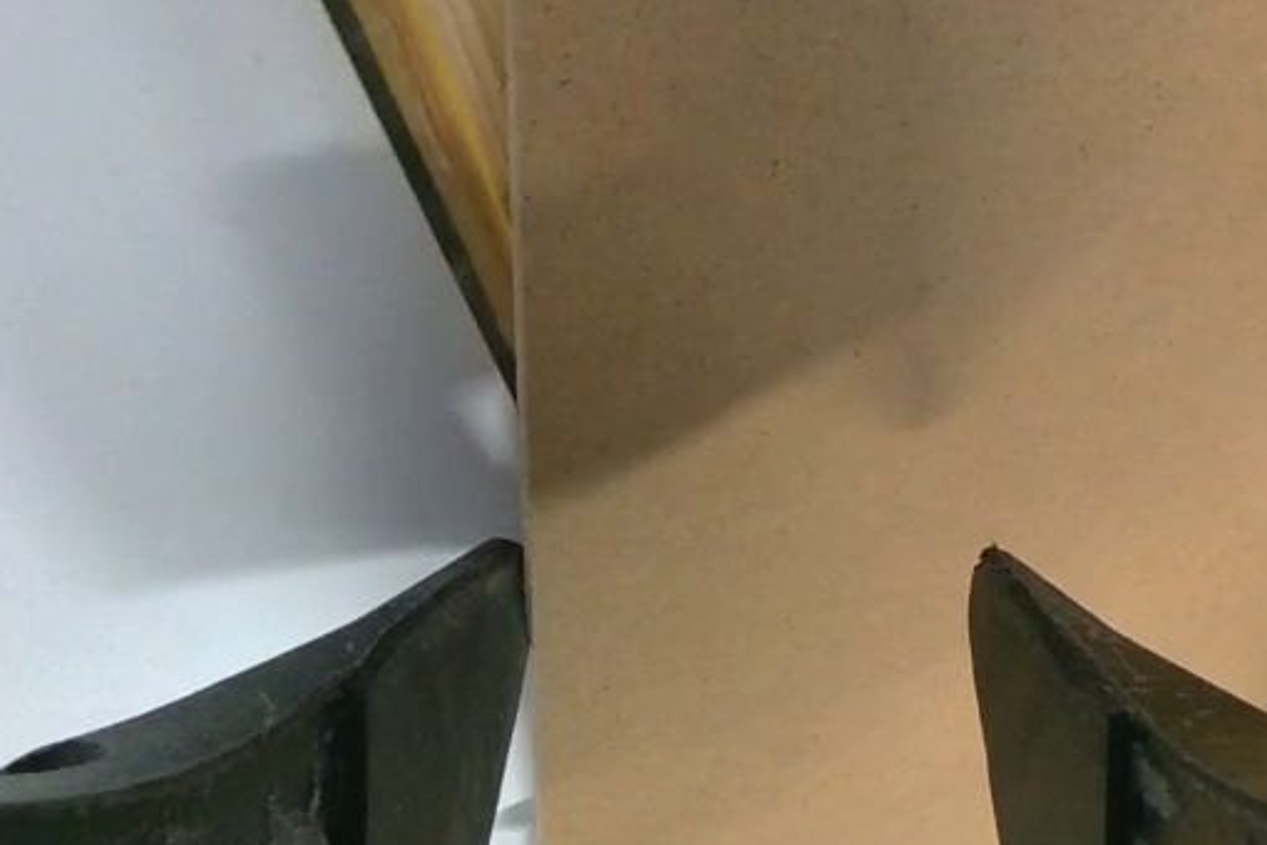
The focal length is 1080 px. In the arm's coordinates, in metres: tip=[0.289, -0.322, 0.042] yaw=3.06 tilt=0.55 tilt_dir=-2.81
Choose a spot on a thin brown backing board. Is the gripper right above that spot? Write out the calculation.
Thin brown backing board: at (1099, 172)
Spot straight below the gripper: (686, 480)
Gap right in the picture ≈ 0.070 m
Gap up in the picture ≈ 0.036 m
Picture right, in the arm's axes = (cos(yaw), sin(yaw)) = (cos(3.06), sin(3.06)) = (-0.997, 0.082)
Picture up, in the arm's axes = (-sin(yaw), cos(yaw)) = (-0.082, -0.997)
Move = gap right · picture right + gap up · picture up = 0.070 · (-0.997, 0.082) + 0.036 · (-0.082, -0.997) = (-0.073, -0.030) m
Goal = tip + move = (0.289, -0.322) + (-0.073, -0.030) = (0.216, -0.352) m
Length of the move = √((-0.073)² + (-0.030)²) = 0.079 m
Lined up (within 0.02 m)? 0.079 ≥ 0.02, so no
